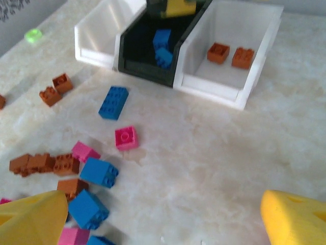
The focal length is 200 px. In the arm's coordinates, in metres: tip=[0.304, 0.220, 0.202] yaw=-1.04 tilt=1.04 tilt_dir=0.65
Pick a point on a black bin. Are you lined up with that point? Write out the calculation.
Black bin: pixel (148, 51)
Spot straight below the gripper: (193, 233)
Error right in the image ≈ -0.065 m
Error up in the image ≈ 0.351 m
Image right, in the arm's axes = (cos(yaw), sin(yaw)) = (cos(-1.04), sin(-1.04)) = (0.506, -0.862)
Image up, in the arm's axes = (-sin(yaw), cos(yaw)) = (0.862, 0.506)
Move = error right * image right + error up * image up = -0.065 * (0.506, -0.862) + 0.351 * (0.862, 0.506) = (0.270, 0.234) m
Goal = tip + move = (0.304, 0.220) + (0.270, 0.234) = (0.574, 0.454) m
Length of the move = sqrt(0.270^2 + 0.234^2) = 0.357 m
Lined up (within 0.02 m)? 0.357 >= 0.02, so no
